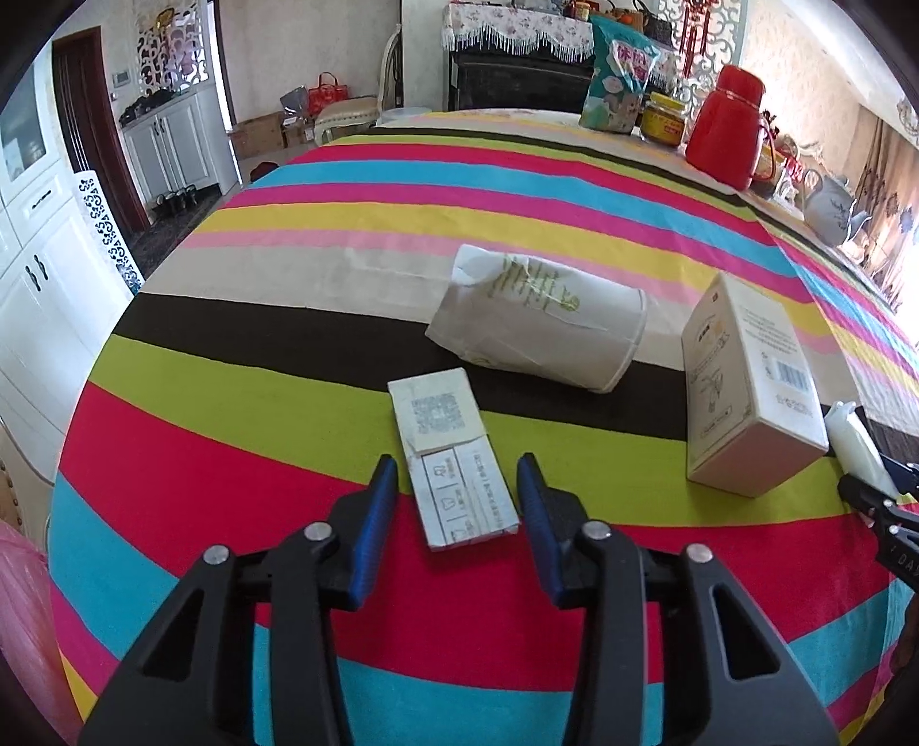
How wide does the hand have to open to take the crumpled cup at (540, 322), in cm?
4.9 cm
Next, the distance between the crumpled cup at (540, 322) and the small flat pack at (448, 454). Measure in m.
0.063 m
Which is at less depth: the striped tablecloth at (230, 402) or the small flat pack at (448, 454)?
The small flat pack
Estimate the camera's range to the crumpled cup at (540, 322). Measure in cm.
13.7 cm
